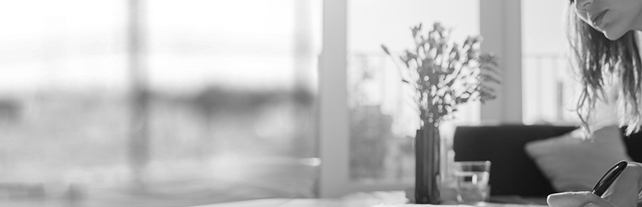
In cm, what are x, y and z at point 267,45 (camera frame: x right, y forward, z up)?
(-28, 350, 30)

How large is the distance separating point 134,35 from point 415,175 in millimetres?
2240

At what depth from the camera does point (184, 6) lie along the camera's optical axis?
11.6 feet

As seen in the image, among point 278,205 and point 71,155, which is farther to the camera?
point 71,155

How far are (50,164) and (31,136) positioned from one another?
172 mm

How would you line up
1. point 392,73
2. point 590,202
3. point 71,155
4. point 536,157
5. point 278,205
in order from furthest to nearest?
point 392,73 → point 71,155 → point 536,157 → point 278,205 → point 590,202

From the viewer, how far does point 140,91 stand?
3483 mm

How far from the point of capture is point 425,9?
368 cm

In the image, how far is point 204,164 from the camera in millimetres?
3513

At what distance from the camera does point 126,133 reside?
3.50 m

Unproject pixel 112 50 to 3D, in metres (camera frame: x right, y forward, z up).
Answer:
(-1.06, 3.47, 0.27)

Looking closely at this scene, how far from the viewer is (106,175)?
3449 mm

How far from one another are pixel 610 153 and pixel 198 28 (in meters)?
2.08

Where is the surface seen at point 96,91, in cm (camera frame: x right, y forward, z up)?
(-114, 346, 6)

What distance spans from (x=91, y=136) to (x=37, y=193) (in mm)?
373

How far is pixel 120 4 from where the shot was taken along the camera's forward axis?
11.4ft

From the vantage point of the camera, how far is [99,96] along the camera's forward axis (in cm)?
346

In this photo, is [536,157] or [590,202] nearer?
[590,202]

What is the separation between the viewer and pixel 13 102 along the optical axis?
11.2 feet

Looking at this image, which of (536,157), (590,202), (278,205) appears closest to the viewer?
(590,202)

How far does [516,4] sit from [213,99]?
1694 mm

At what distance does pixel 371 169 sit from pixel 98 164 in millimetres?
1451

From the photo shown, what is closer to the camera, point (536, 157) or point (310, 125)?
point (536, 157)
